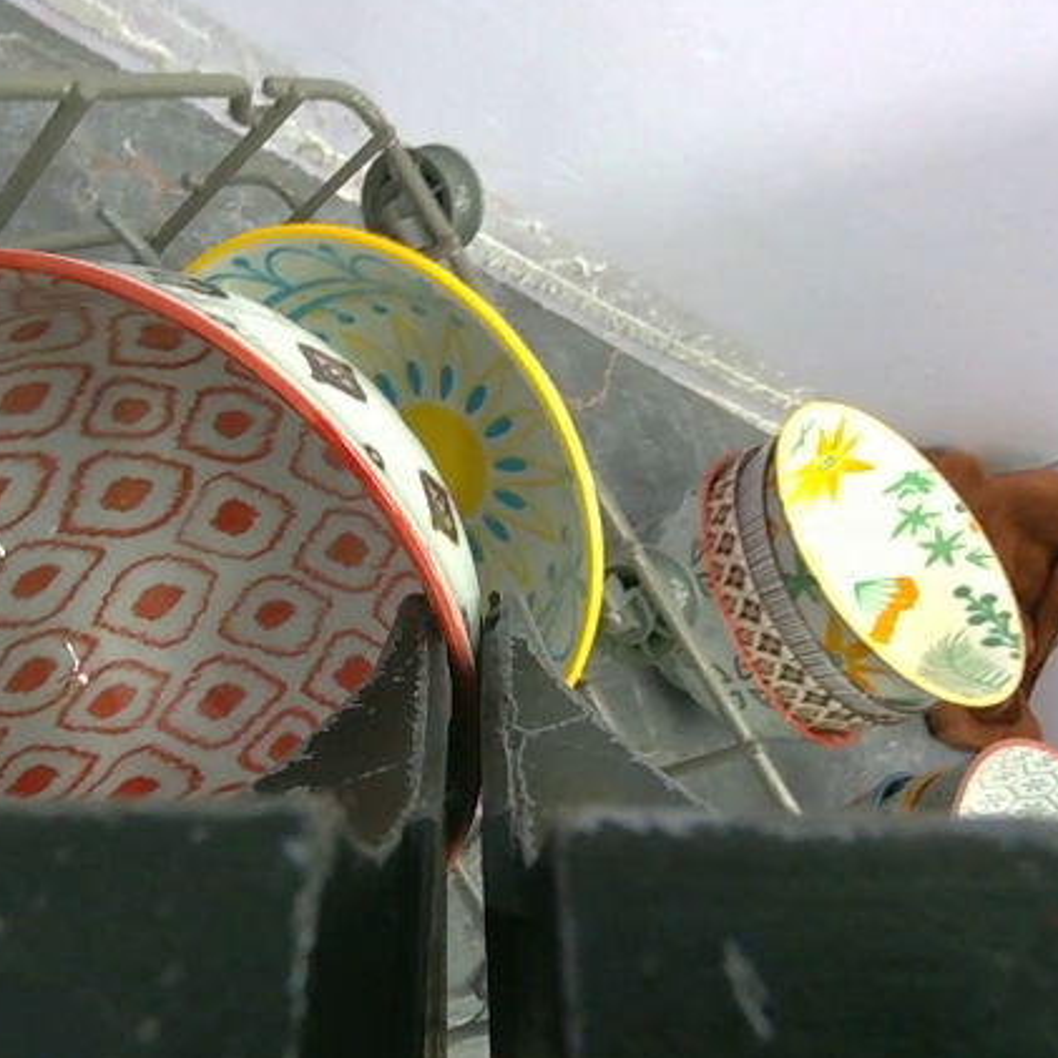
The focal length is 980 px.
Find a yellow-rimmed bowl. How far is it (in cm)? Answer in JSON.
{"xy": [441, 353], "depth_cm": 23.1}
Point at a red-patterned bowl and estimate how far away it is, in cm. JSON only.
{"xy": [111, 523], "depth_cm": 18.3}
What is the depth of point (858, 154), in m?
0.40
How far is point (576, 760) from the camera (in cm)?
8.4
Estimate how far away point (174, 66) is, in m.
0.32
